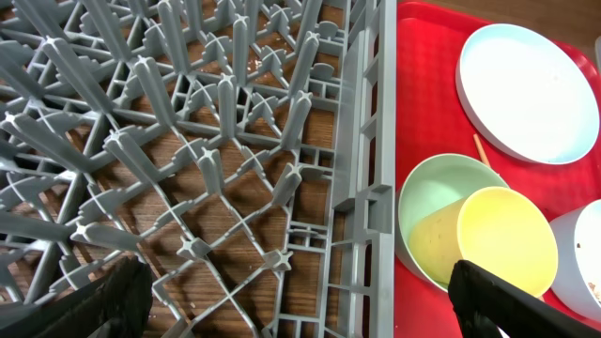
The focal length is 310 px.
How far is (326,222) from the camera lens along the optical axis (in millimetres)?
268

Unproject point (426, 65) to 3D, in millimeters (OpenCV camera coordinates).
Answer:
(148, -124, 357)

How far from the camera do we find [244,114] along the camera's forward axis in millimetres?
274

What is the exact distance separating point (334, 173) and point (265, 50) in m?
0.133

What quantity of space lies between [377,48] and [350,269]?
186mm

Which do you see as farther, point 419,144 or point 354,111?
point 419,144

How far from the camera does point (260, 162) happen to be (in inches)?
10.31

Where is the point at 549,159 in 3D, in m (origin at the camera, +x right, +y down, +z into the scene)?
(0.280, -0.012, 0.339)

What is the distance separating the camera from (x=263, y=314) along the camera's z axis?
243mm

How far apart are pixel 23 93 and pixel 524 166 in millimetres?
481

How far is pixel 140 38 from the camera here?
28.2 cm

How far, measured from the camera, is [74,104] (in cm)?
24.8

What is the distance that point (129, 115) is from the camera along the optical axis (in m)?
0.257

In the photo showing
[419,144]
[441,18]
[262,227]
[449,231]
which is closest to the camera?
[449,231]

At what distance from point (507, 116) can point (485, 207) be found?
0.186 m

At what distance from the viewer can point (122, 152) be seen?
17.9 centimetres

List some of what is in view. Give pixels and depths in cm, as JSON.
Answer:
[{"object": "blue plate", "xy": [531, 94], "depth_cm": 37.0}, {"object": "bowl", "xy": [432, 189], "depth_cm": 30.0}, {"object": "grey rack", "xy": [362, 141], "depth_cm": 23.7}, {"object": "yellow-green cup", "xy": [502, 238], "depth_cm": 23.0}]
